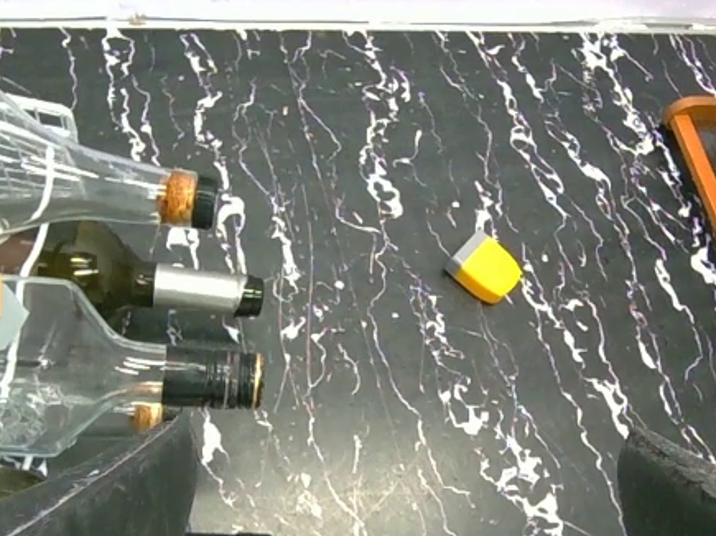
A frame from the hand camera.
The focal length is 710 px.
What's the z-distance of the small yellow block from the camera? 0.576 m
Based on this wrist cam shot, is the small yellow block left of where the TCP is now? no
